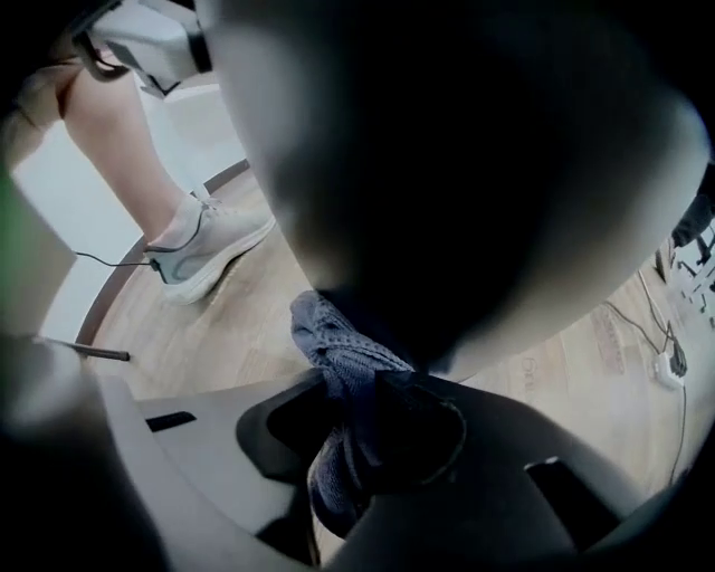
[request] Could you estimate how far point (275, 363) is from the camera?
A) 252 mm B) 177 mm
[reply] B
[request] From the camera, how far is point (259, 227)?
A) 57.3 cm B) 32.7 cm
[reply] B
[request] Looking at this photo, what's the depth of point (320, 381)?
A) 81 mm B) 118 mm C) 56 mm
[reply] A
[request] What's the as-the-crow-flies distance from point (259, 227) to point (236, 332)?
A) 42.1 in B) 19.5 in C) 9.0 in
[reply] C
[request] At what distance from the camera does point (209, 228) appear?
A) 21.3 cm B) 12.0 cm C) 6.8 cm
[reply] A
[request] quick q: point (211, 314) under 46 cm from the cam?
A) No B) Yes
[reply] B
